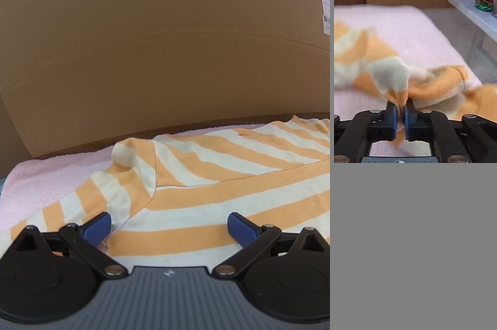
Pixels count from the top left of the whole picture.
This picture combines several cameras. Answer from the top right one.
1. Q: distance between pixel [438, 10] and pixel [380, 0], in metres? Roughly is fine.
I get 0.13 metres.
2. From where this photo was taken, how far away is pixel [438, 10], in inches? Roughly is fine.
It's about 16 inches away.
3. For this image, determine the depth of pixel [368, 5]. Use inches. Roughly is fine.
I'd say 14 inches.
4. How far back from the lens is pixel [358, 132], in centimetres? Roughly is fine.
Depth: 8 centimetres.
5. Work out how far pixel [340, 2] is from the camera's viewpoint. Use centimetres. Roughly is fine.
Around 33 centimetres.
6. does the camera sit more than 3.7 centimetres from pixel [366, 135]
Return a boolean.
True
